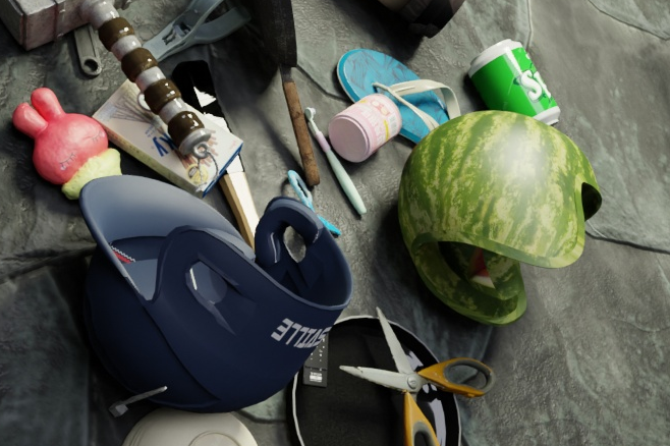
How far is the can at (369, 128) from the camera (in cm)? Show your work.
Edges: (334, 150), (395, 102)
Actual size ≈ 9.9 cm
Apparent size = sqrt((395 - 334)^2 + (150 - 102)^2) = 78 px
Focal length ≈ 930 px
Distance = focal length * actual size / apparent size = 930 * 9.9 / 78 = 118.0 cm
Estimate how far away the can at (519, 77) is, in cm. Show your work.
Edges: (501, 40), (551, 125)
Actual size ≈ 14.4 cm
Apparent size = sqrt((551 - 501)^2 + (125 - 40)^2) = 99 px
Distance = focal length * actual size / apparent size = 930 * 14.4 / 99 = 135.3 cm
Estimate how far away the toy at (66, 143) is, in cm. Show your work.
Edges: (33, 90), (90, 181)
Actual size ≈ 11.3 cm
Apparent size = sqrt((90 - 33)^2 + (181 - 90)^2) = 107 px
Distance = focal length * actual size / apparent size = 930 * 11.3 / 107 = 98.2 cm
